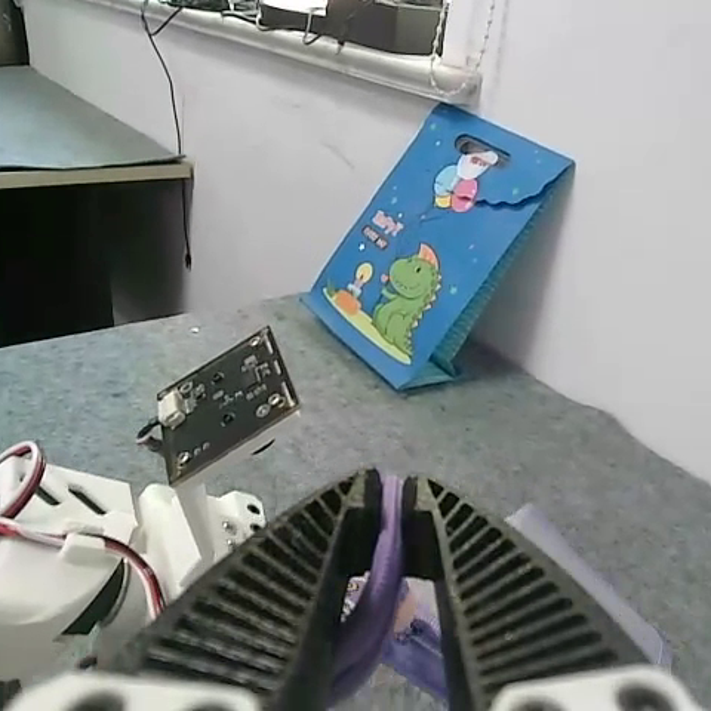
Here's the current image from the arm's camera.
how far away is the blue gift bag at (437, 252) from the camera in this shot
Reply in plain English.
Its depth is about 27.0 in.

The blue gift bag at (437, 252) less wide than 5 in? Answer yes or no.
No.

